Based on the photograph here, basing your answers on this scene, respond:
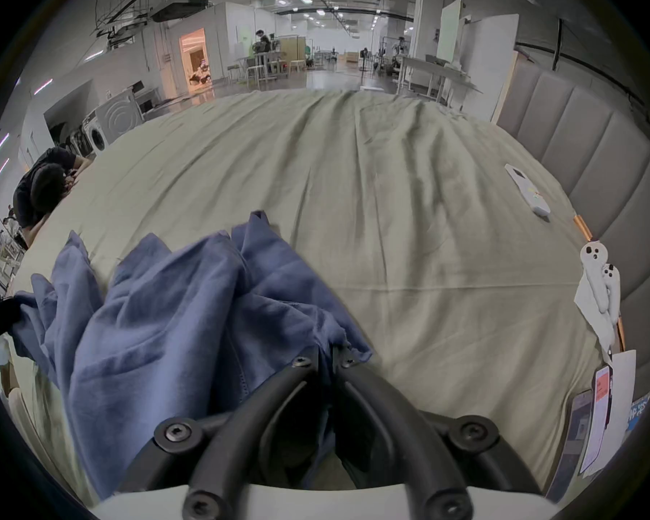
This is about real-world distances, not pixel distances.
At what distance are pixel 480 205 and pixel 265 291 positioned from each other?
26.4cm

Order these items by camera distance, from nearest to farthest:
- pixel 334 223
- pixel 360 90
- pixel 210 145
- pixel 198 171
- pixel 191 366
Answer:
pixel 191 366 → pixel 334 223 → pixel 198 171 → pixel 210 145 → pixel 360 90

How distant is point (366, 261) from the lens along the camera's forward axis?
162 mm

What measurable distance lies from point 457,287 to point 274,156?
26.4 cm

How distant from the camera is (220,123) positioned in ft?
1.210

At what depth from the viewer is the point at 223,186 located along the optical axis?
0.216 m

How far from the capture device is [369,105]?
42.2 cm

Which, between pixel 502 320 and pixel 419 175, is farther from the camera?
pixel 419 175

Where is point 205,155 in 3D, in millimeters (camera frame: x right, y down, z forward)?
(-196, -171, 270)

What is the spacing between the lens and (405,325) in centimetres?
13.3

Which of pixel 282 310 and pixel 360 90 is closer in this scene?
pixel 282 310

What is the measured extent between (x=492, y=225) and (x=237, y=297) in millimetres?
272

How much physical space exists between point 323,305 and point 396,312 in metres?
0.054

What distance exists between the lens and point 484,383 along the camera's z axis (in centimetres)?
10.3

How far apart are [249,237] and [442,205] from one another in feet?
0.661

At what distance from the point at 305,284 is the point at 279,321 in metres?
0.030

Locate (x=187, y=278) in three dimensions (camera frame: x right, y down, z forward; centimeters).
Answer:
(-10.7, 1.4, 13.7)

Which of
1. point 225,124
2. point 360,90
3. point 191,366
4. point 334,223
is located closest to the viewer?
point 191,366

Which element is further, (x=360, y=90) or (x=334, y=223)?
(x=360, y=90)

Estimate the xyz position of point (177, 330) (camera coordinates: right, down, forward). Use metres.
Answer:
(-0.096, 0.045, 0.106)

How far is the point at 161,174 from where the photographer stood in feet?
0.812

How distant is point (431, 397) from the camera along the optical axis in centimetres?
10.4

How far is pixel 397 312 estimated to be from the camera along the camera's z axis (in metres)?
0.138
